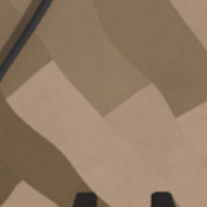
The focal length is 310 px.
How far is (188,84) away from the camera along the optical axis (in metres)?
0.164

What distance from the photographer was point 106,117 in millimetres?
179

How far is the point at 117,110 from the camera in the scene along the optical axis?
0.176 meters

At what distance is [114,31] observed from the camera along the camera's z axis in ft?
0.511
